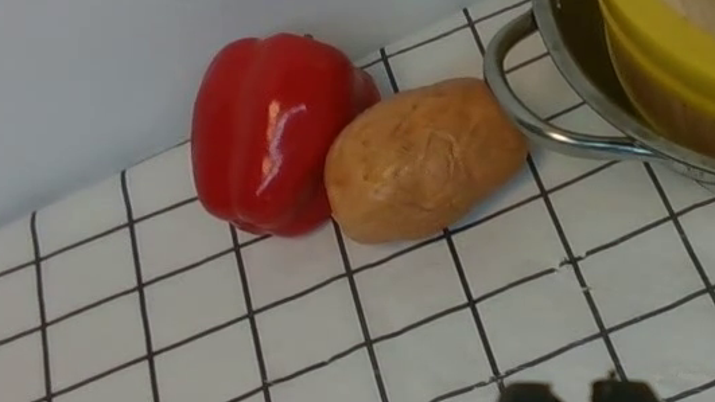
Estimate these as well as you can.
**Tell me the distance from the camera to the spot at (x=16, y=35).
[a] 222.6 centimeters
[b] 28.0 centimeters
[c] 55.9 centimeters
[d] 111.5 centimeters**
c

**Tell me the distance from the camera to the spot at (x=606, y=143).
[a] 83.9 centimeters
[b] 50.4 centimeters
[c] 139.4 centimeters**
b

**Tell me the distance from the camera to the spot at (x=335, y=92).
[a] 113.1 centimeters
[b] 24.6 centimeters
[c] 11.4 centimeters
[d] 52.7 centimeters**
d

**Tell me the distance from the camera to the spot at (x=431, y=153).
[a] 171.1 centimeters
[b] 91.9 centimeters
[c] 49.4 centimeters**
c

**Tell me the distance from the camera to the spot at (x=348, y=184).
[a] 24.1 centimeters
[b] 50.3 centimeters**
b

